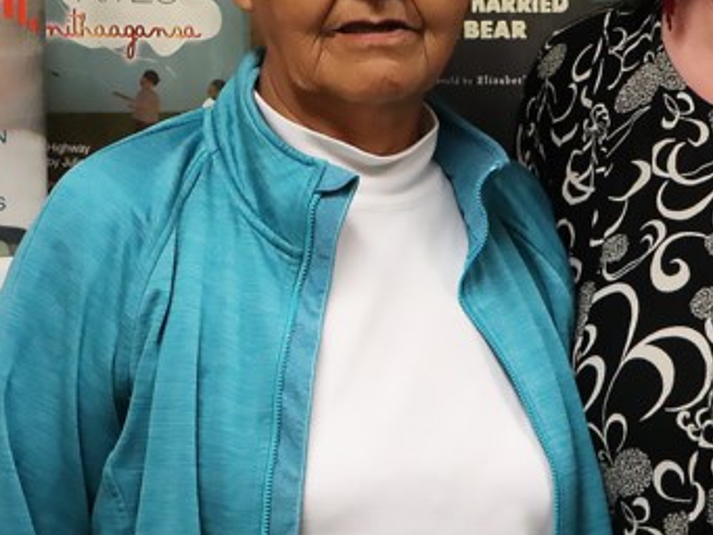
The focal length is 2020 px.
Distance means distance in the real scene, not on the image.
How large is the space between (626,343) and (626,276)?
0.06 meters

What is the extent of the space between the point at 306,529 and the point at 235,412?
0.10 metres

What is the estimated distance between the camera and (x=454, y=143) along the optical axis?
162 cm

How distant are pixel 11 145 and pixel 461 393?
0.56 m

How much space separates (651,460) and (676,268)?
146 millimetres

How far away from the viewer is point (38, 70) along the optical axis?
1.85 meters

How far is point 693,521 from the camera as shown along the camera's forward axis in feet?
4.92

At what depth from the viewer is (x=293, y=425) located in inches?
56.5

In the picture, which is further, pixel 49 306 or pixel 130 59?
pixel 130 59

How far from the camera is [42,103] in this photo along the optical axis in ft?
6.12

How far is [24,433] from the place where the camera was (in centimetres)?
143

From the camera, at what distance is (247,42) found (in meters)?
2.02

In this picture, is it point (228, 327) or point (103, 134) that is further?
point (103, 134)

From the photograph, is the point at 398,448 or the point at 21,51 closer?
the point at 398,448

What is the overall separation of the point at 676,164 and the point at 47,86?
2.23 feet

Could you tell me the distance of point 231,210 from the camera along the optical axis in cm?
151

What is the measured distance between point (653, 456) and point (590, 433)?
0.06m

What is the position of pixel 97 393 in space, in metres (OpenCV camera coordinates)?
(-0.18, 0.09, 1.45)

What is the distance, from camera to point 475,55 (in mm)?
1914

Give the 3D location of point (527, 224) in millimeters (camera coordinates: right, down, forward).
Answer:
(137, -34, 1617)

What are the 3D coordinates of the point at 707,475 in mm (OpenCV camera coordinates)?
(258, 152, 1490)
